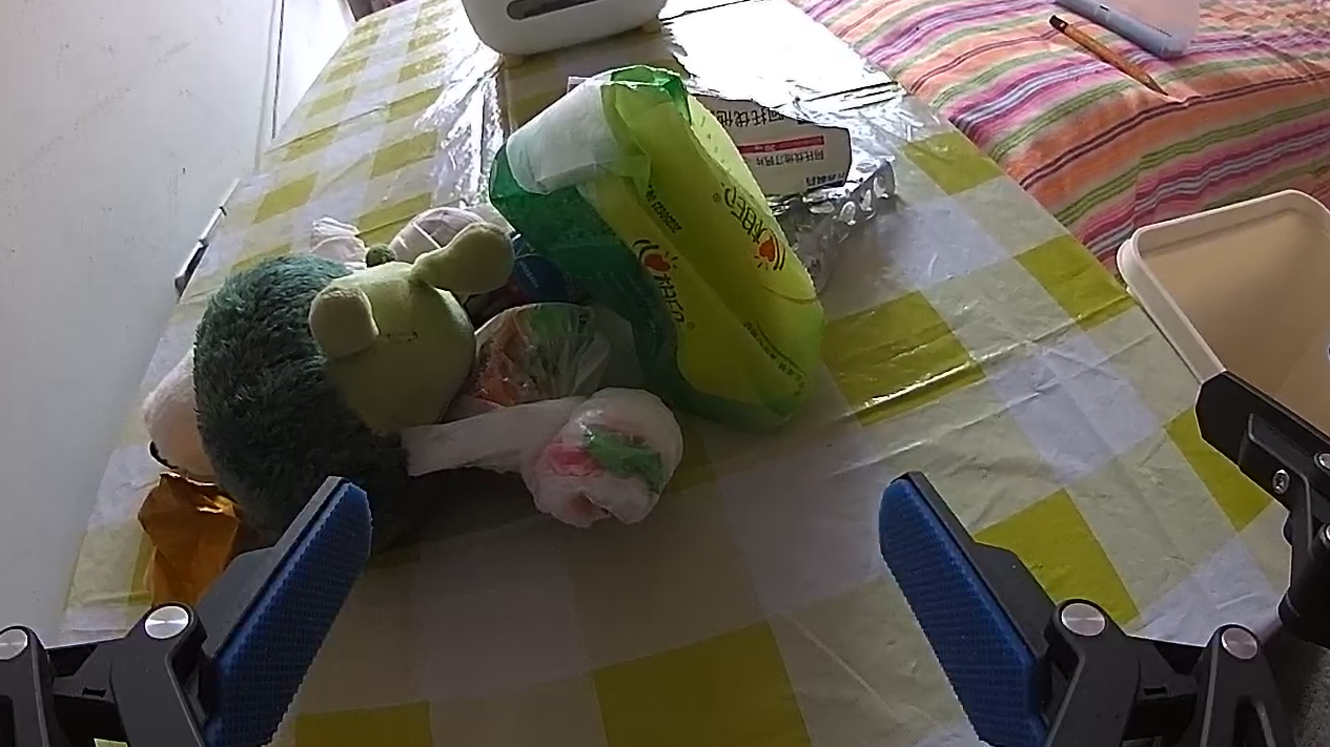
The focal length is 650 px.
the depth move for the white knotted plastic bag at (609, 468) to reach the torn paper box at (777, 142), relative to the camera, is farther
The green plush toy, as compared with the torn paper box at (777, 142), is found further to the left in the image.
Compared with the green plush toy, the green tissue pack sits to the right in the photo.
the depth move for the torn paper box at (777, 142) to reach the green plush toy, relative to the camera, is closer
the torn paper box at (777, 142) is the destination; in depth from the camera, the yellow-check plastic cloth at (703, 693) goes farther
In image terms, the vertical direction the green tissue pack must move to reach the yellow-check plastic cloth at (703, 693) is down.
